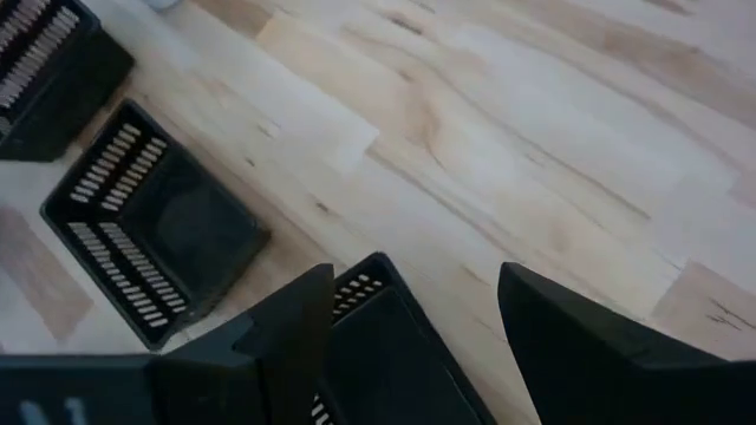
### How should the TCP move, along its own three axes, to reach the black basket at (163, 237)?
Move the gripper 7.9 in to the left, 3.0 in down and 7.9 in forward.

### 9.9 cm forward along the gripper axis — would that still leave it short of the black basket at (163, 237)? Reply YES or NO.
YES.

